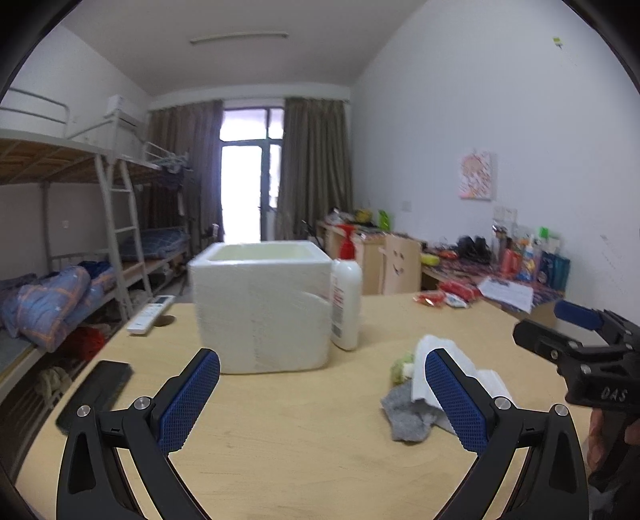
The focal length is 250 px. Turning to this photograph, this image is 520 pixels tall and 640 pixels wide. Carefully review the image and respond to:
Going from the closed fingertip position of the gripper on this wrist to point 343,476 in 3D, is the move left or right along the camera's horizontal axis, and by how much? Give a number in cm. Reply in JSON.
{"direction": "right", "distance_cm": 2.0}

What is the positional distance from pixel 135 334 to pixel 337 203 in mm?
3524

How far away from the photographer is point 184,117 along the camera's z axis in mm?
2790

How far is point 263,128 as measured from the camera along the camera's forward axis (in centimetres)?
329.1

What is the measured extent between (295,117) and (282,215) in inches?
62.06

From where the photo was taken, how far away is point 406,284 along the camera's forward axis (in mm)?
1097

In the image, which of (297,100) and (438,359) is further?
(297,100)

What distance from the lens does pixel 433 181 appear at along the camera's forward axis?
1.682 metres

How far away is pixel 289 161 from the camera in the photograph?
3346 millimetres

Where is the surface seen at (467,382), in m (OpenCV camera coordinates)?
(0.055, 0.039, 0.075)

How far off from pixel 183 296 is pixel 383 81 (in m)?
3.438

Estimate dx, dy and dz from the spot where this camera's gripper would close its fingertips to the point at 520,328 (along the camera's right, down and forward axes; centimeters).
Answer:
(12.8, -0.3, -1.3)

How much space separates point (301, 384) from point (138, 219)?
405.7 cm

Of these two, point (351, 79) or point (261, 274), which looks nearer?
point (261, 274)

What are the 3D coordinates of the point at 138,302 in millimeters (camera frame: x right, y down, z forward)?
(-1624, 215, 1739)

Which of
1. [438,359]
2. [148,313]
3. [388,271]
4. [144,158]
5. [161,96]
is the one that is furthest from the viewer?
[161,96]

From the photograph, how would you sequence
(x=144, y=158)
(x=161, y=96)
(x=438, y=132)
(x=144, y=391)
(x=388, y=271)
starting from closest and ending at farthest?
(x=144, y=391)
(x=388, y=271)
(x=438, y=132)
(x=144, y=158)
(x=161, y=96)

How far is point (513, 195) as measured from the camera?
966 millimetres

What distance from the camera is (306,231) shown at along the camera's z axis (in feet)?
10.933

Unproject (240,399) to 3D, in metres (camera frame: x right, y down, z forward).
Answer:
(-0.102, 0.153, 0.271)

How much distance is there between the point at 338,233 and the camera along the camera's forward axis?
255.3 centimetres

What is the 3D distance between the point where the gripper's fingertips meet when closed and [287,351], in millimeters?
208

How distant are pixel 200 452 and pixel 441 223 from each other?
73.75 inches

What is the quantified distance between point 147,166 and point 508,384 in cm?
286.0

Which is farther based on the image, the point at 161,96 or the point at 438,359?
the point at 161,96

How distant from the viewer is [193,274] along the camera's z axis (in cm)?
26.6

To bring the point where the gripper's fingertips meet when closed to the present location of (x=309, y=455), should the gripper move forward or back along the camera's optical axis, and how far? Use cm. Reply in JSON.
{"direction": "forward", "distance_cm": 6.9}
